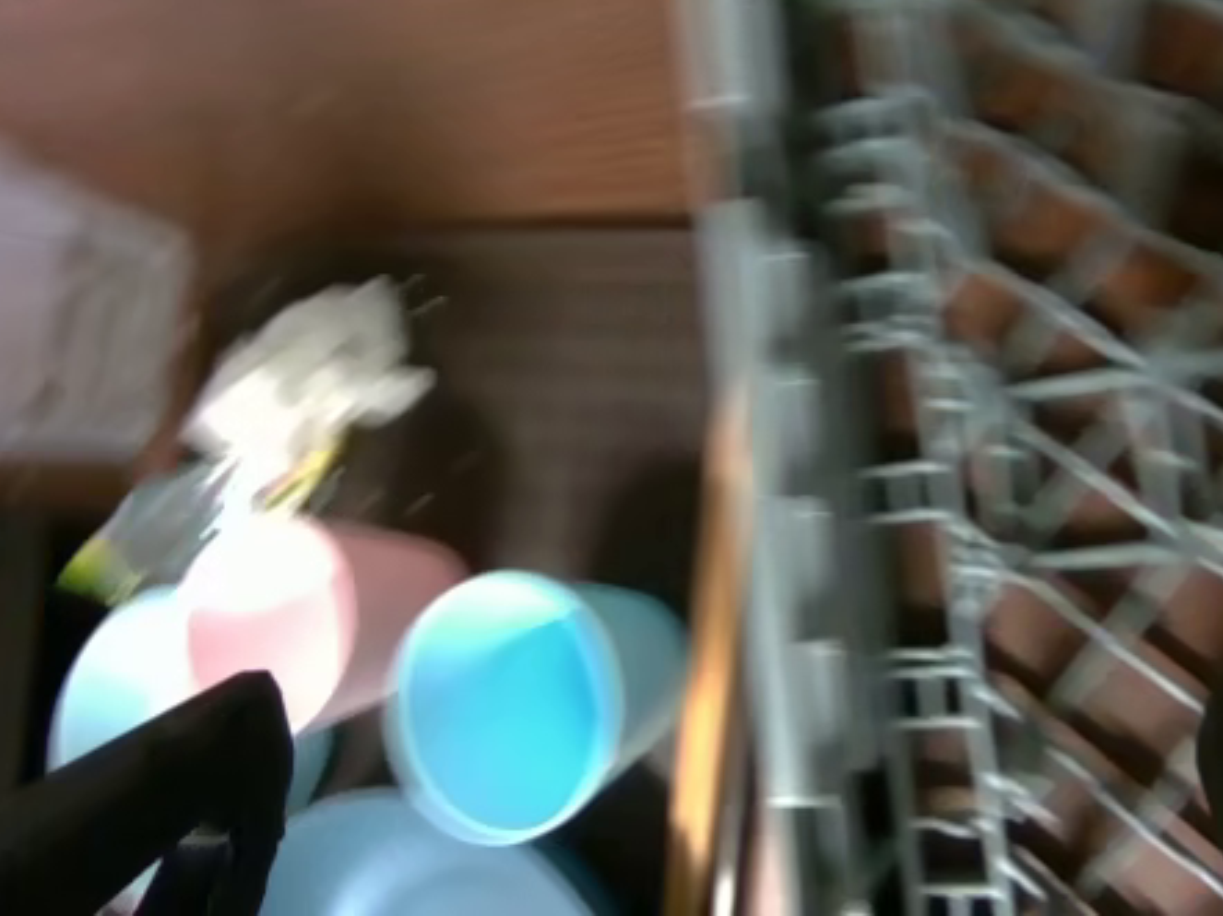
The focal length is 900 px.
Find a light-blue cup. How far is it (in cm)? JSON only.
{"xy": [540, 662], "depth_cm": 32.5}
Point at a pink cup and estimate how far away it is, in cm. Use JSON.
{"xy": [305, 593], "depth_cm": 30.8}
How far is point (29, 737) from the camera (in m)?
0.403
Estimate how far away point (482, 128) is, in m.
0.406
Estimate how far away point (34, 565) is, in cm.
41.1
